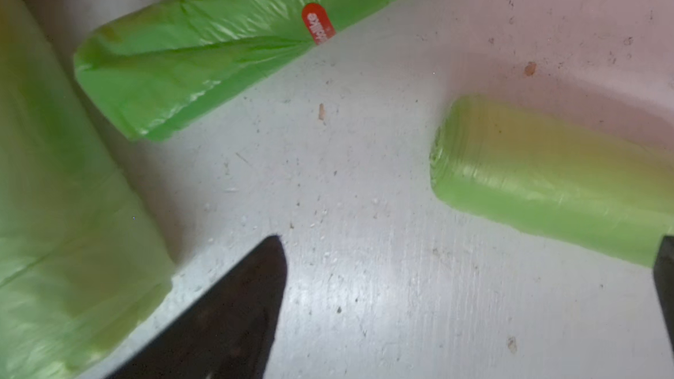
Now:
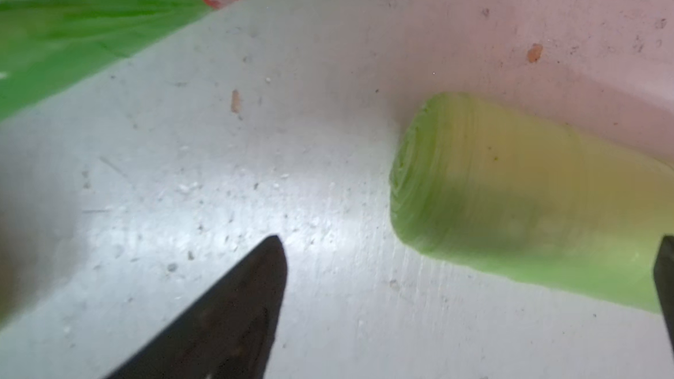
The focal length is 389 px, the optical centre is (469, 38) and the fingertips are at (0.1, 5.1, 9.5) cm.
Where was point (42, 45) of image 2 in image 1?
[237, 65]
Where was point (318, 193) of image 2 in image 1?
[378, 178]
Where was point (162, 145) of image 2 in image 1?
[274, 144]
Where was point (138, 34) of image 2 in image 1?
[277, 61]
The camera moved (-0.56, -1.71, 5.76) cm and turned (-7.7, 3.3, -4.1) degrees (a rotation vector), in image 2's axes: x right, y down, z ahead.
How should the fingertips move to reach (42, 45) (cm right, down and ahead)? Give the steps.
Match in image 1: (237, 65)
Lens distortion: small
Without the rotation = (237, 65) rotated by (7.7, -3.3, 4.1) degrees = (205, -5)
Disparity in x = 205 - 42 = 163 px
Pixels from centre = 205 - 469 = -264 px
Depth = (focal length * move right - pixels from centre * move ahead) / disparity = (389 * (-0.56) - (-264) * 5.76) / 163 = (-217.84 - (-1520.64)) / 163 = 1302.8 / 163 = 8.0 cm
Right of the camera = (x - centre x) * depth / focal length = (42 - 469) * 8.0 / 389 = -8.8 cm
Down from the camera = (y - centre y) * depth / focal length = (45 - 38) * 8.0 / 389 = 0.1 cm
From the fingertips = (right, down, depth) - fingertips = (-8.8, 0.1, 8.0) - (0.1, 5.1, 9.5) = (-8.9, -5.0, -1.5) cm
Between the fingers? no
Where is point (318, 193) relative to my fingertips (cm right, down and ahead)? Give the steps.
Match in image 1: (378, 178)
Lens distortion: small
Without the rotation = (378, 178) rotated by (7.7, -3.3, 4.1) degrees = (350, 116)
Disparity in y = 116 - 193 = -77 px
Pixels from centre = 116 - 38 = 78 px
Depth = (focal length * move down - pixels from centre * move ahead) / disparity = (389 * (-1.71) - 78 * 5.76) / (-77) = (-665.19 - 449.28) / (-77) = -1114.47 / (-77) = 14.5 cm
Right of the camera ≈ -5.6 cm
Down from the camera ≈ 5.4 cm
From the fingertips = (right, down, depth) - fingertips = (-5.6, 5.4, 14.5) - (0.1, 5.1, 9.5) = (-5.7, 0.3, 5.0) cm
Between the fingers? no
